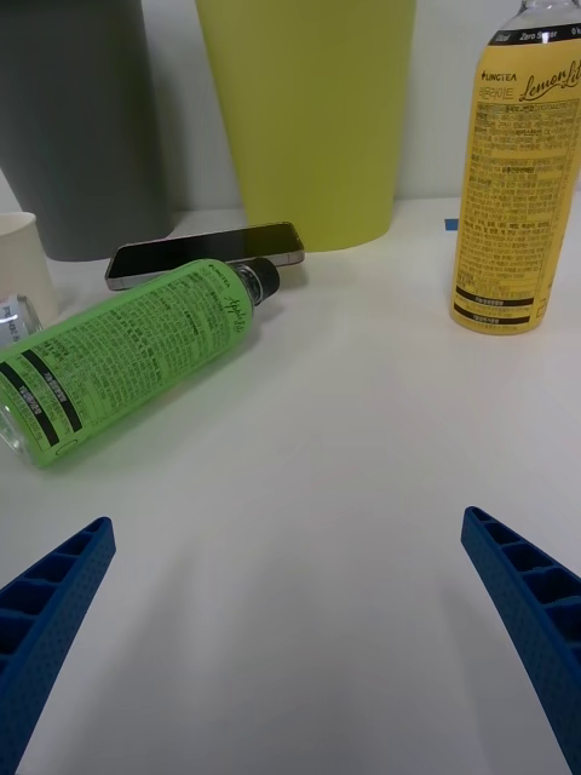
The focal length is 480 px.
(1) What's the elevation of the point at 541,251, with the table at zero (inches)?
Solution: Relative to the table, the height of the point at 541,251 is 2.3 inches.
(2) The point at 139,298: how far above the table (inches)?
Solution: Relative to the table, the height of the point at 139,298 is 2.5 inches.
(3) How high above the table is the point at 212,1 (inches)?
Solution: Relative to the table, the height of the point at 212,1 is 8.1 inches.
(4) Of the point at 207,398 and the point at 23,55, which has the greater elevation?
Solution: The one that's higher is the point at 23,55.
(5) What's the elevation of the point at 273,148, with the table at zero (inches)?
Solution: Measured up from the table, the point at 273,148 is at 3.9 inches.
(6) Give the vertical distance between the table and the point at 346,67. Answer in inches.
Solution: Measured up from the table, the point at 346,67 is at 6.1 inches.
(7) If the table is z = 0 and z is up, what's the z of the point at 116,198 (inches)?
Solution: The point at 116,198 is 2.3 inches above the table.
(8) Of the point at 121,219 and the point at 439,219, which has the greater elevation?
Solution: The one that's higher is the point at 121,219.
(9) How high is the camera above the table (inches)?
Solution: The camera is 6.9 inches above the table.
